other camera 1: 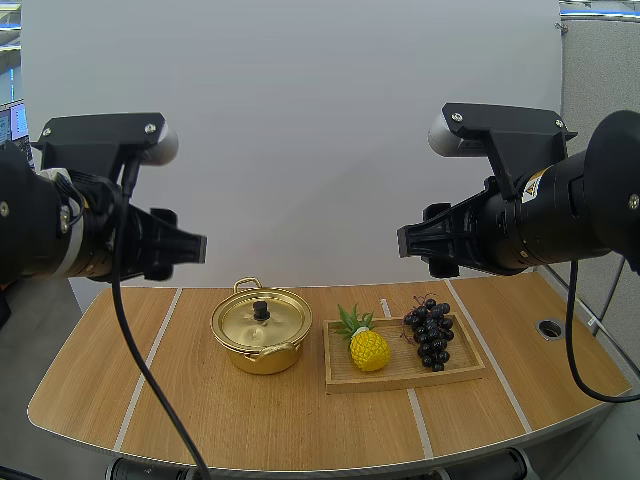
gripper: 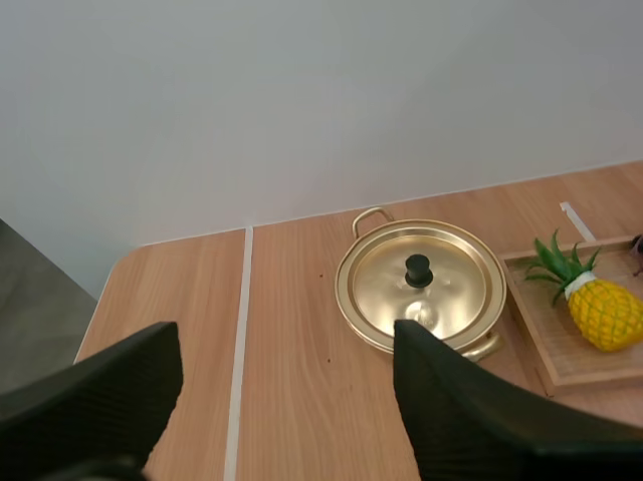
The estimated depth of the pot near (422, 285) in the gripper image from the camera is 387mm.
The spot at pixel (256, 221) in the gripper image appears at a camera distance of 605mm.
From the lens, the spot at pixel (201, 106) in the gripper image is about 461mm away.
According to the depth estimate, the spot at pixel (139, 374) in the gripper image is 92mm from the camera.
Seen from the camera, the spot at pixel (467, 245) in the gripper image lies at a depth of 420mm.
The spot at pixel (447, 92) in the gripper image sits 472mm from the camera.
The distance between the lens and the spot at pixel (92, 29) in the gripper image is 388mm.
